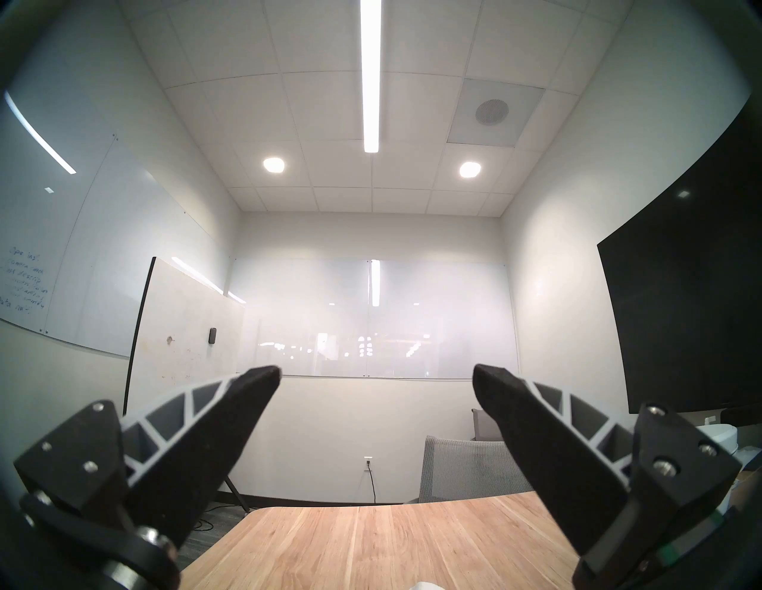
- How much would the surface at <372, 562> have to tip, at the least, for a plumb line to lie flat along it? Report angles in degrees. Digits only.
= 90
